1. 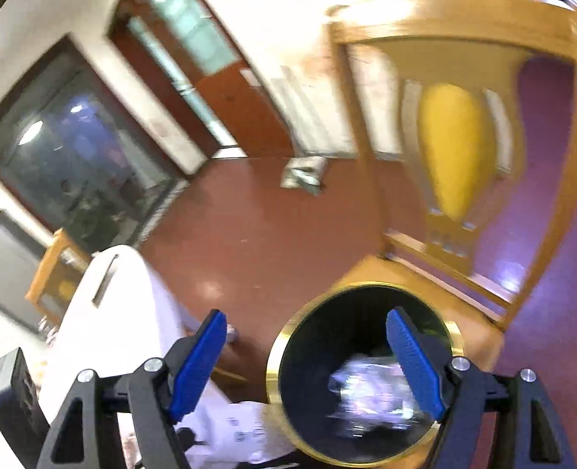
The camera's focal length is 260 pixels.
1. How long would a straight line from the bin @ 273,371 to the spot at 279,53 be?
Around 144 cm
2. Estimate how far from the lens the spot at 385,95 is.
Around 106 cm
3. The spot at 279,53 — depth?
Around 116 cm
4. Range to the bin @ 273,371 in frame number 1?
Around 31 cm
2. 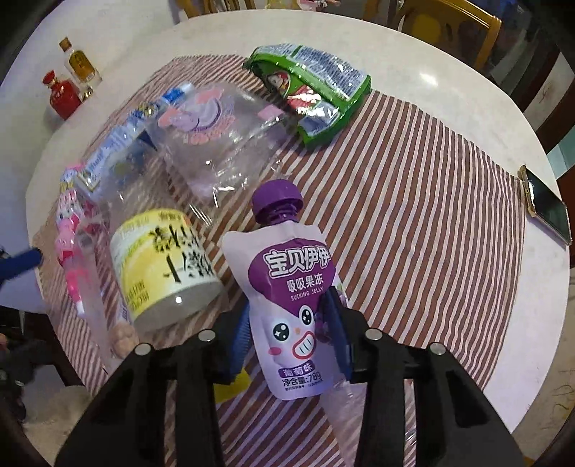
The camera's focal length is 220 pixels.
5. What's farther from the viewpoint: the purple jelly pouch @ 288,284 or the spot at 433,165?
The spot at 433,165
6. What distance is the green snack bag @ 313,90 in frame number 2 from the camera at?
Around 14 cm
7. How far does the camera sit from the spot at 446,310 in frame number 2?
Around 13 cm
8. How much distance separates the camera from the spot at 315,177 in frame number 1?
Around 156 cm
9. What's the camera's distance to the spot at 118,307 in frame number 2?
Around 14 cm
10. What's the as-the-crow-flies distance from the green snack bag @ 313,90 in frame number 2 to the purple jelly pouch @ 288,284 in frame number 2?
Around 14 cm
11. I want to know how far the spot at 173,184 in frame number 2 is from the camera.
Around 17 cm
